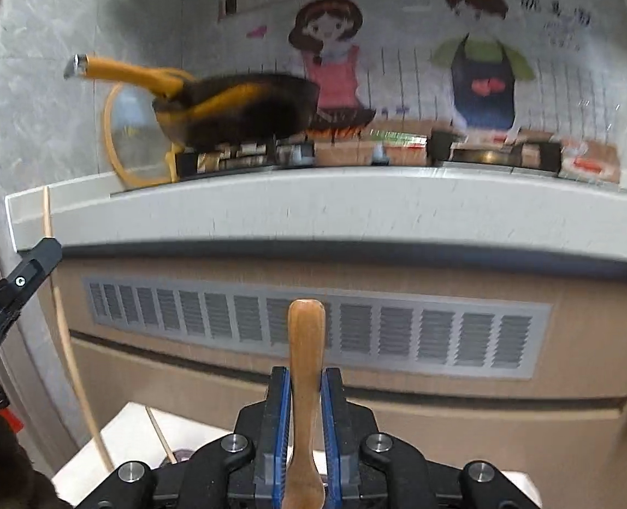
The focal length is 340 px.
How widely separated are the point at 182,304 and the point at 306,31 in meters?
0.76

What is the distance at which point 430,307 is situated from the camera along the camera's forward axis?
278 millimetres

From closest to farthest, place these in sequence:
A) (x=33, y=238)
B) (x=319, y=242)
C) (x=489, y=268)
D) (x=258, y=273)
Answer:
(x=489, y=268) < (x=319, y=242) < (x=258, y=273) < (x=33, y=238)

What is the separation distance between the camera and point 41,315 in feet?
1.62

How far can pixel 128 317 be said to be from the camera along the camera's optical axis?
0.40m

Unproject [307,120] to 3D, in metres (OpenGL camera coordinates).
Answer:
(-0.009, 0.245, -0.580)

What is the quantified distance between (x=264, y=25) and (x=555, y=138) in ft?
2.64

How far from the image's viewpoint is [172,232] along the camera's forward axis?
0.31 metres

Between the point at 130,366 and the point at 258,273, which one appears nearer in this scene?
the point at 258,273

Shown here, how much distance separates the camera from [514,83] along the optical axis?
0.63m

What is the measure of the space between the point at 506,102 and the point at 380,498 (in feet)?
2.82

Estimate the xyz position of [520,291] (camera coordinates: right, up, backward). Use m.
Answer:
(0.179, -0.028, -0.250)

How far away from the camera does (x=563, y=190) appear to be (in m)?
0.20

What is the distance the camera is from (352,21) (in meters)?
0.70

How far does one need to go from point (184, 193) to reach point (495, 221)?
0.27 meters

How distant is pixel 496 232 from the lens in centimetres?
22.3

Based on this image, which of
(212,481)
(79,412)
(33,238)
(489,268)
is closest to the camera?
(212,481)

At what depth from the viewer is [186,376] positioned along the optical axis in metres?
0.40

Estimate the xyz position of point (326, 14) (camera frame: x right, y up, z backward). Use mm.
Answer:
(39, 632, -716)

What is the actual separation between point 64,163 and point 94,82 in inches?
8.34

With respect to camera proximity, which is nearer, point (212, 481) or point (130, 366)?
point (212, 481)

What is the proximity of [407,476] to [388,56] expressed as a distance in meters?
0.86

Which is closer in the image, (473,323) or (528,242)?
(528,242)
